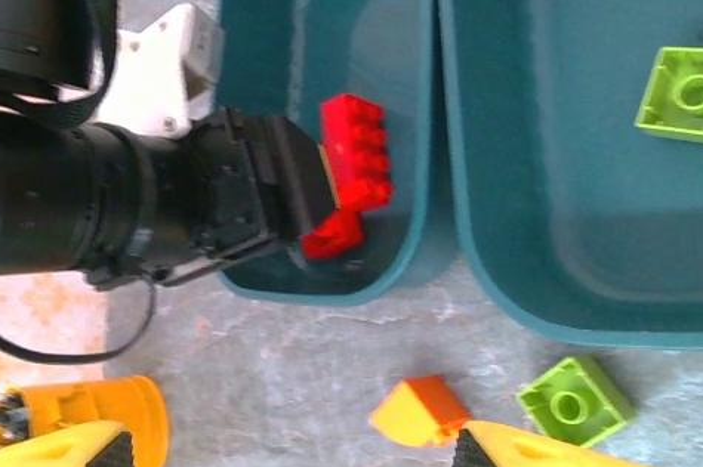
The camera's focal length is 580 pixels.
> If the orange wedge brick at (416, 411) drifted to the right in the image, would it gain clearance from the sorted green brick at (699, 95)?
no
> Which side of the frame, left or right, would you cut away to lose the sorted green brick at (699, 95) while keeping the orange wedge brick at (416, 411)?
right
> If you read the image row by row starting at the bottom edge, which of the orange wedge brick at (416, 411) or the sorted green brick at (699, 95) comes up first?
the orange wedge brick
